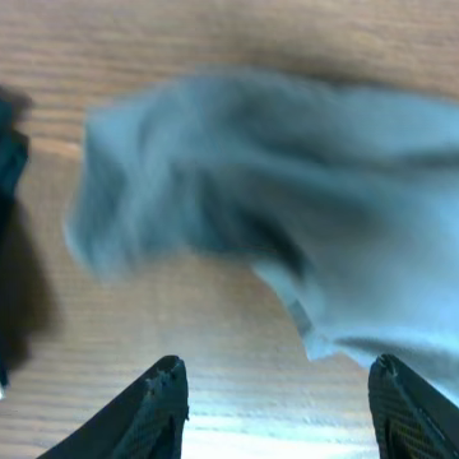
### For the grey cloth @ (457,233), what's the left/right correction for the gripper?
Approximately 114 mm right.

### Determine if the end effector, advanced 280 mm along its pointing direction, would still be short of the grey cloth @ (457,233). Yes or no?
no

